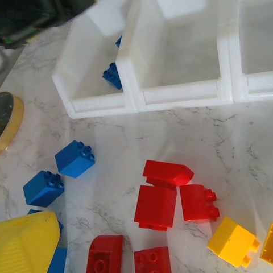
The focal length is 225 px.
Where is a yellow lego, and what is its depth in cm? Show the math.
Position in the image: (232, 241)
Endpoints: (215, 231), (249, 253)
Span in pixels = √((249 - 215)² + (253 - 231)²) = 40 px
Physical span ≈ 3.6 cm
Depth = focal length × physical span / span in pixels = 225 × 3.6 / 40 = 20.2 cm
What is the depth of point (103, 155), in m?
0.322
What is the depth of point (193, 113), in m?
0.289
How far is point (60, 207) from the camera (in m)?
0.317
